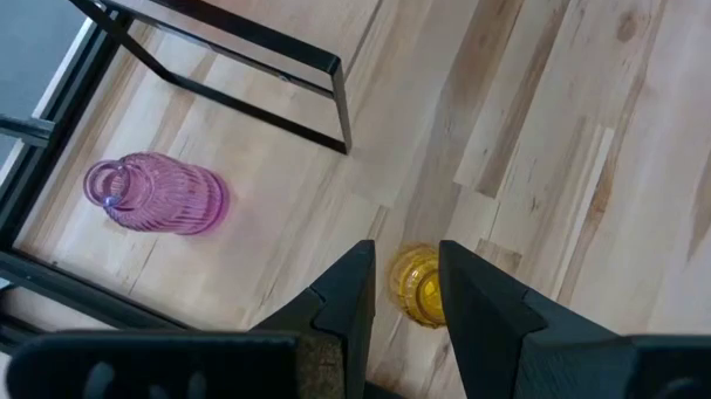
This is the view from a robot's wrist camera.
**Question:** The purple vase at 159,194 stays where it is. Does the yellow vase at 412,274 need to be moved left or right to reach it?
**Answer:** left

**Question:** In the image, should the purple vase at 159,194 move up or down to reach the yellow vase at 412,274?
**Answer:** down

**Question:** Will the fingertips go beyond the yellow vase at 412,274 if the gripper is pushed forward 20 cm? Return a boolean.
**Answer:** true

